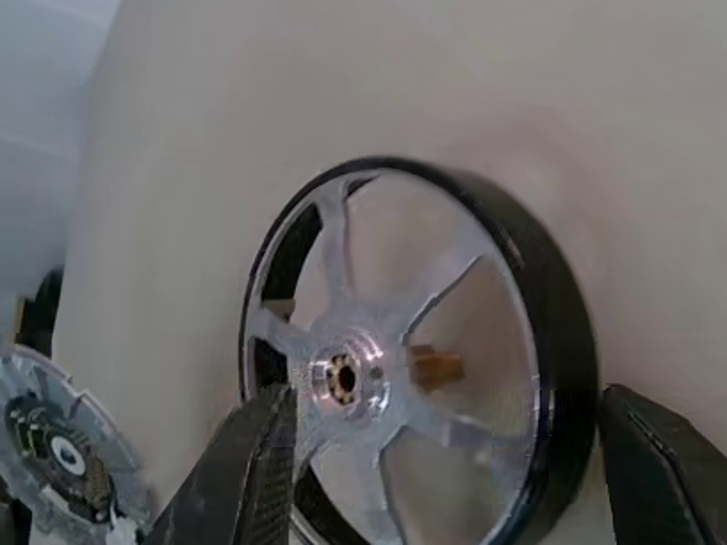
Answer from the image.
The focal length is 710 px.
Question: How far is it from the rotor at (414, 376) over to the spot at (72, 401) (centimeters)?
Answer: Roughly 13.1 centimetres.

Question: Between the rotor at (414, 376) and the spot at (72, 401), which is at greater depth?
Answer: The spot at (72, 401) is further.

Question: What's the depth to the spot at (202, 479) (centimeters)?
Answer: 7.6 centimetres or so.

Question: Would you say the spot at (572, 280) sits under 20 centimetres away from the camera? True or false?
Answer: True

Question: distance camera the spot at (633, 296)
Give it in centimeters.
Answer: It's 10.1 centimetres away.

